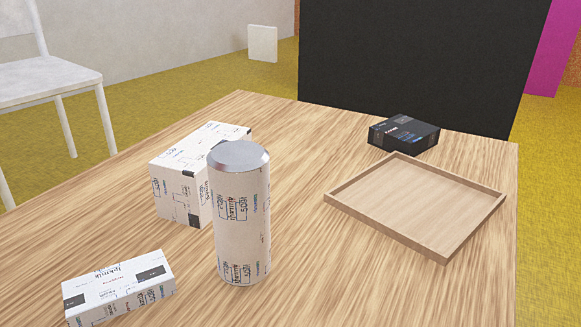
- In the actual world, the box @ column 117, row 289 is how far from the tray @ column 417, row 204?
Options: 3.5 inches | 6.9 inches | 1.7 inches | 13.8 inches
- 13.8 inches
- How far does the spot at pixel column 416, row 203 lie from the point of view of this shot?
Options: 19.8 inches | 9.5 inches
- 19.8 inches
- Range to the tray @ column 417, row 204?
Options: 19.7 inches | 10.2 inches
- 19.7 inches
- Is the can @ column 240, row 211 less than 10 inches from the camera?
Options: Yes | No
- No
